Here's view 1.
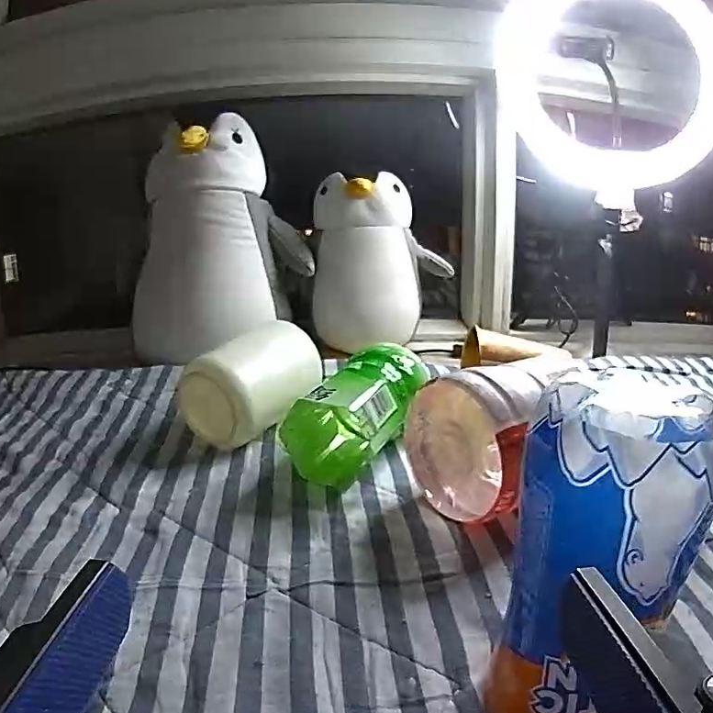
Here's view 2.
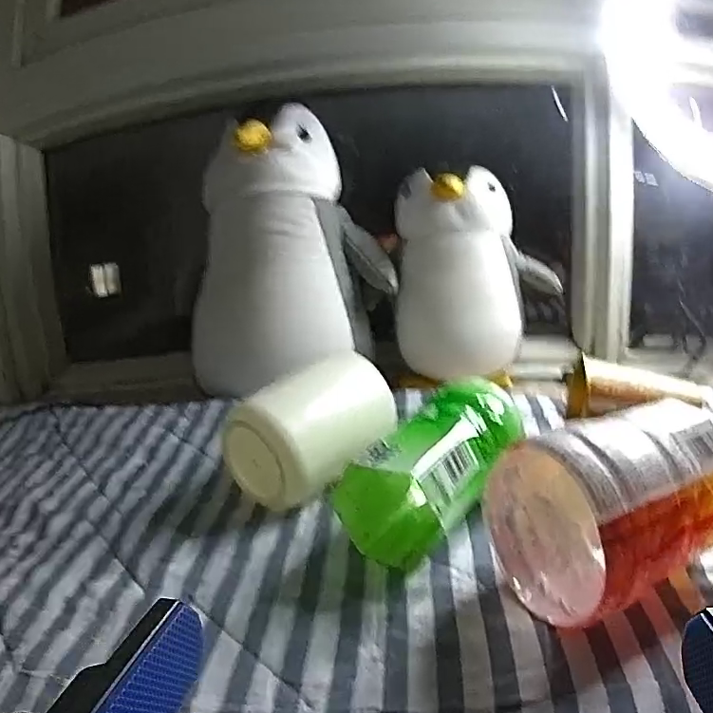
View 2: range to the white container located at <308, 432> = 330 millimeters
